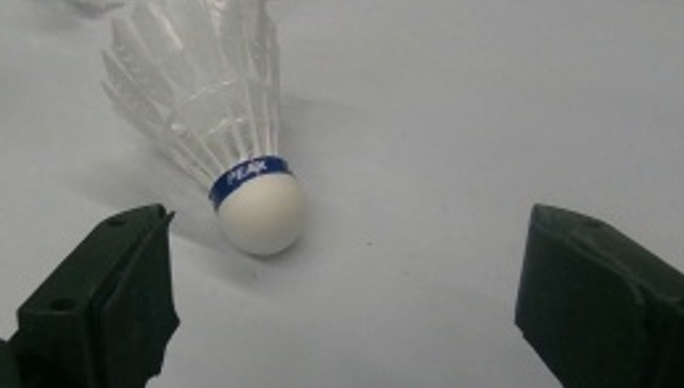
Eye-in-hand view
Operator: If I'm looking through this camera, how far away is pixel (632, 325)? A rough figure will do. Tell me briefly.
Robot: In camera coordinates, pixel (632, 325) has a depth of 0.07 metres.
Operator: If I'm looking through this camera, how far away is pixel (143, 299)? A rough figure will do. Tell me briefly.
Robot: In camera coordinates, pixel (143, 299) has a depth of 0.08 metres.
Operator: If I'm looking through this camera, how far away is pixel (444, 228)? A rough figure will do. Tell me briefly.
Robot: In camera coordinates, pixel (444, 228) has a depth of 0.18 metres.
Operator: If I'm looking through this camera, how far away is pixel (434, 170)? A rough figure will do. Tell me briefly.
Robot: In camera coordinates, pixel (434, 170) has a depth of 0.19 metres.
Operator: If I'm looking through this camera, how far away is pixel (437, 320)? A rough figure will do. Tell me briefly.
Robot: In camera coordinates, pixel (437, 320) has a depth of 0.15 metres.
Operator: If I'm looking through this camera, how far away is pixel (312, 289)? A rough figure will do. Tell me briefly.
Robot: In camera coordinates, pixel (312, 289) has a depth of 0.16 metres.
